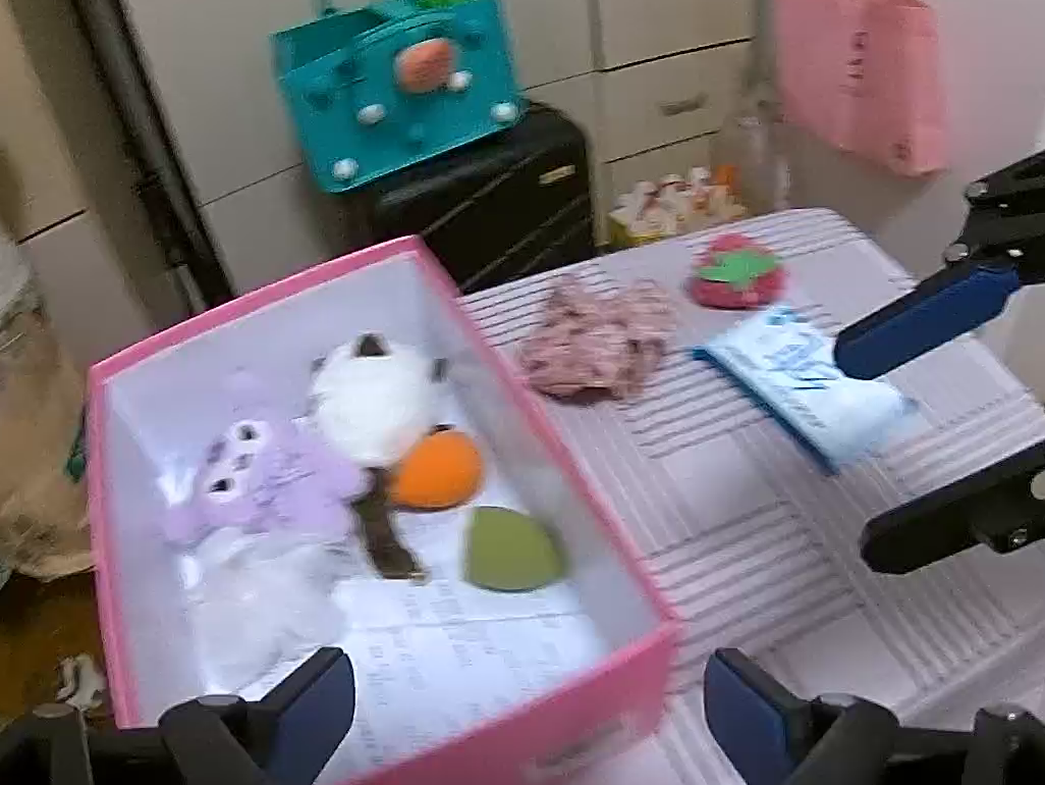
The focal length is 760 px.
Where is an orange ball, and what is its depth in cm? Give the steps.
Position in the image: (438, 473)
Edge pixels: (392, 472), (484, 466)
Size in the image = √((484 - 392)² + (472 - 466)²) = 92 px
Actual size ≈ 5.1 cm
Depth = focal length · actual size / size in the image = 760 · 5.1 / 92 = 42.1 cm
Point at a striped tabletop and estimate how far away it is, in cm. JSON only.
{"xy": [800, 550], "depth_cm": 38.9}
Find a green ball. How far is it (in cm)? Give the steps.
Position in the image: (509, 550)
Edge pixels: (514, 511), (514, 592)
Size in the image = 592 - 511 = 81 px
Actual size ≈ 4.1 cm
Depth = focal length · actual size / size in the image = 760 · 4.1 / 81 = 38.5 cm
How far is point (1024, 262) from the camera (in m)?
0.163
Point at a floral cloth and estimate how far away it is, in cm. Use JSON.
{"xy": [596, 346], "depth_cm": 44.2}
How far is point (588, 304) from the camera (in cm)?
46.7
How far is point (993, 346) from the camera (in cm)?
103.8
